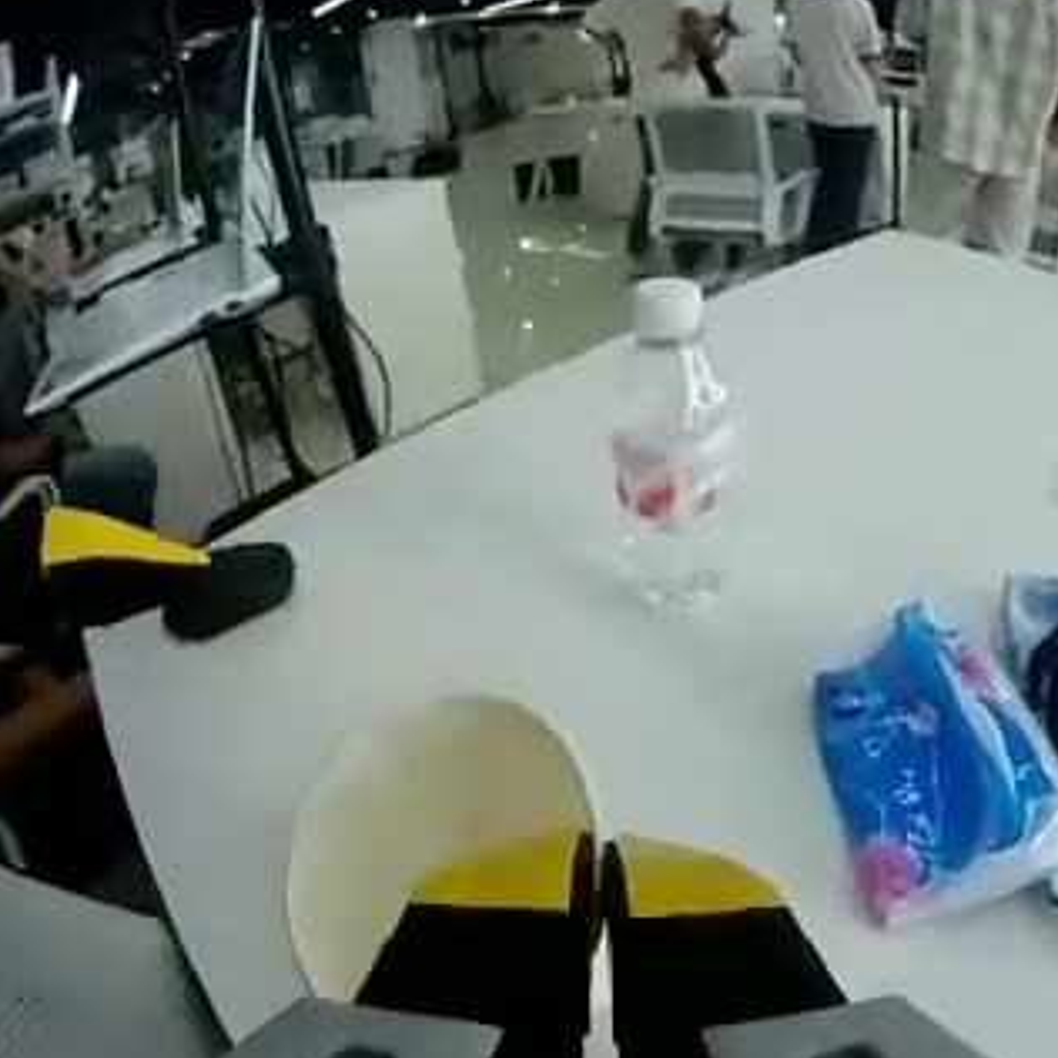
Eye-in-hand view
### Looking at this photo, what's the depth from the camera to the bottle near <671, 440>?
Around 320 mm.

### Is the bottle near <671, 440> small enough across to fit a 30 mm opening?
No.

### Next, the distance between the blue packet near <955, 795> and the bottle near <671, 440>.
Around 199 mm.

